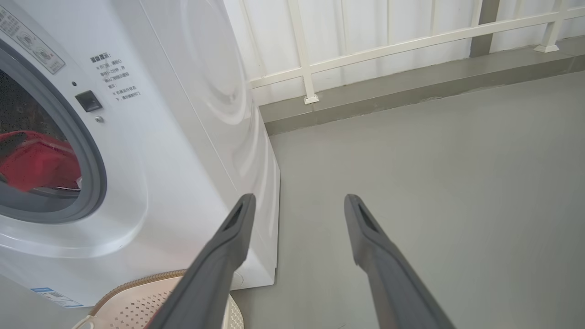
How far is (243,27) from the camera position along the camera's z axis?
3.368ft

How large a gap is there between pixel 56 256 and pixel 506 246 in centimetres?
90.8

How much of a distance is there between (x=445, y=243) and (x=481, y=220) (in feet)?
0.365

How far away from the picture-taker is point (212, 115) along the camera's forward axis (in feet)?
1.141

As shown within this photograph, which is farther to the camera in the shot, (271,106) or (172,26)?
(271,106)

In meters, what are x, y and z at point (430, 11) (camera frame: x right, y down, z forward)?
(0.624, -0.777, 0.961)

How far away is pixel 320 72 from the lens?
1186 mm

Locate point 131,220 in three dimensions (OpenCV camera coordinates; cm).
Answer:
(-26.8, 6.0, 37.2)

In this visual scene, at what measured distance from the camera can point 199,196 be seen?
0.321 m

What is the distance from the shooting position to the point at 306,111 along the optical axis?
1.082 m

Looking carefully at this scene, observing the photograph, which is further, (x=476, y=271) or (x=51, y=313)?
(x=51, y=313)

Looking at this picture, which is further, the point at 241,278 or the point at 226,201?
the point at 241,278

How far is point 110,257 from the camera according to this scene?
1.358ft

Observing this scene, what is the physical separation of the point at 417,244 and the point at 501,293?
0.163 metres

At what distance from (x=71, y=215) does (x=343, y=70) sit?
1229 mm

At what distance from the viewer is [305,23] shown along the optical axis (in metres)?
1.020

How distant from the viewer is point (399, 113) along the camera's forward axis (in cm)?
98.6

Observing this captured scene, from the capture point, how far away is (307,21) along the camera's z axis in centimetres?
101.4

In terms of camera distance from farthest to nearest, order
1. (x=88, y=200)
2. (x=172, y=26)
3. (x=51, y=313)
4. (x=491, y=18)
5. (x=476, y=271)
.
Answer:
(x=491, y=18)
(x=51, y=313)
(x=476, y=271)
(x=88, y=200)
(x=172, y=26)

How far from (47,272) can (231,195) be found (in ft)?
1.526

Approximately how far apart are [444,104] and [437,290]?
0.844m

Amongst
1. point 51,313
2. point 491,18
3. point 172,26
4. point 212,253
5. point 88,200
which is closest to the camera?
point 212,253

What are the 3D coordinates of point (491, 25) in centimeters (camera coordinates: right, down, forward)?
(90.1, -71.4, 94.0)
